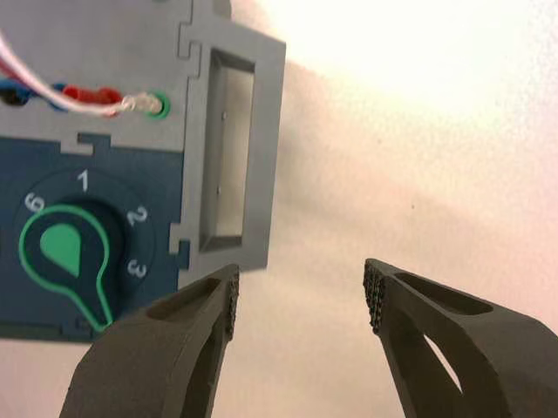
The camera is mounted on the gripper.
> What is the distance between the camera and the surface at (543, 16)? Answer in a sentence.
Looking through the camera, the surface at (543, 16) is about 26.5 cm away.
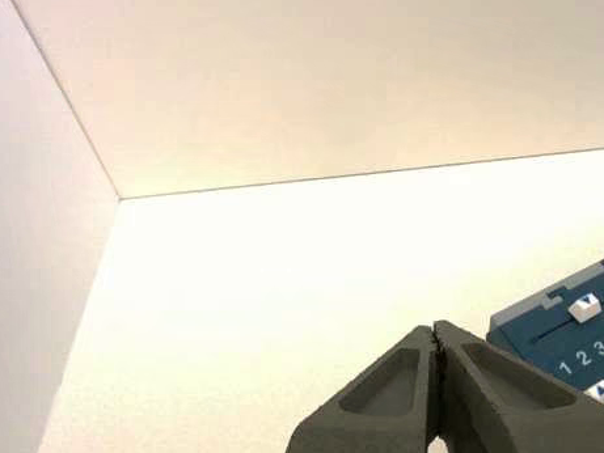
> What is the distance between the camera and the surface at (354, 291)? Answer in a sentence.
Looking through the camera, the surface at (354, 291) is about 53.2 cm away.
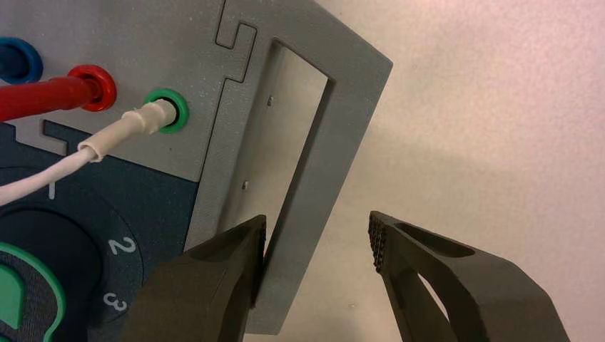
> What is the distance between the camera and the surface at (180, 165)? Answer in a sentence.
Looking through the camera, the surface at (180, 165) is about 10.9 cm away.
